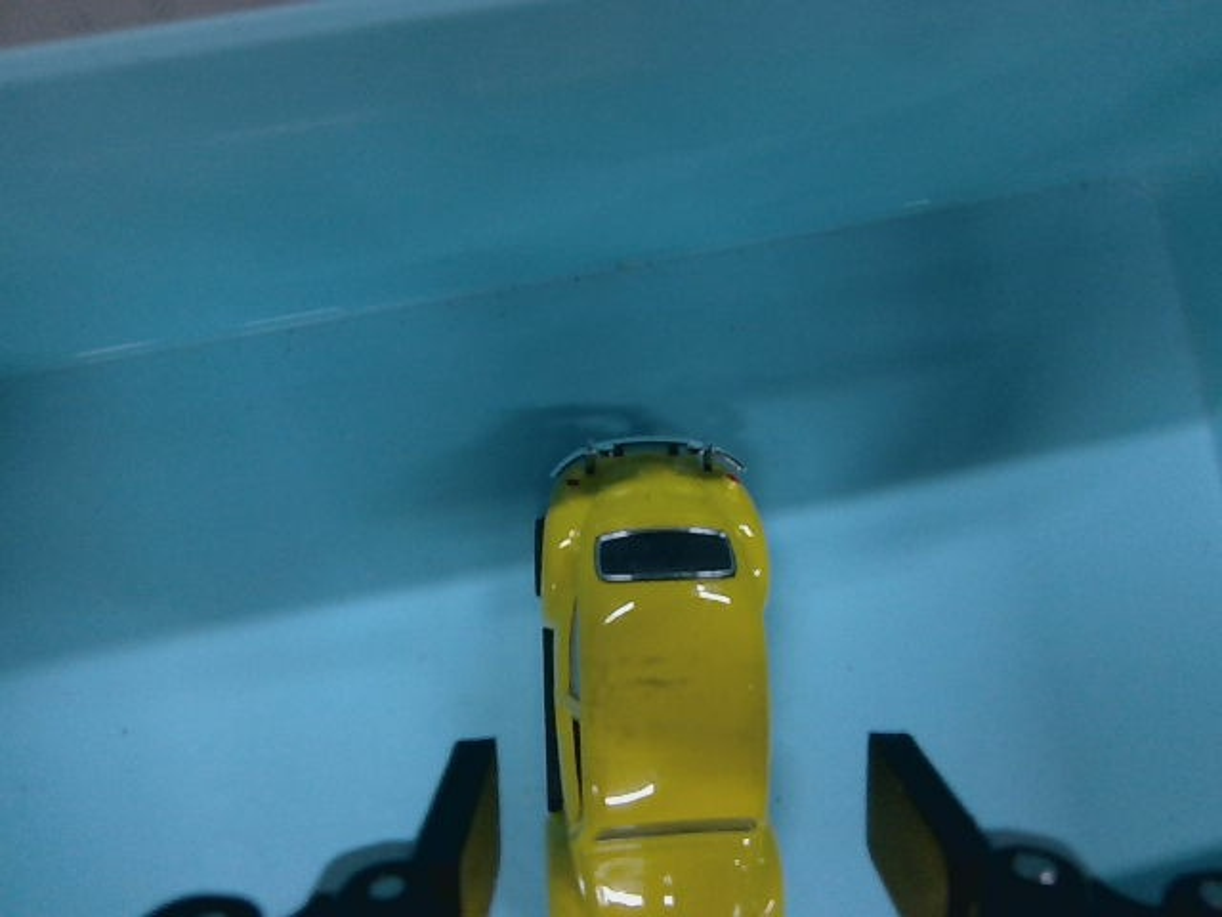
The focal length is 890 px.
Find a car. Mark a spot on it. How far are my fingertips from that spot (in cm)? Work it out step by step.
Where the fingertips would meet: at (680, 778), depth ~ 16.0 cm
Car: at (652, 549), depth ~ 16.7 cm
Forward = object depth - fingertip depth = 16.7 - 16.0 = 0.7 cm
Right of the fingertips ~ -0.5 cm
Down from the fingertips ~ -4.1 cm
Distance = sqrt(forward**2 + right**2 + down**2) = sqrt(0.7**2 + (-0.5)**2 + (-4.1)**2) = 4.2 cm
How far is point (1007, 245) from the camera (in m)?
0.214
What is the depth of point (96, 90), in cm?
9.8
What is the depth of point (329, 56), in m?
0.101
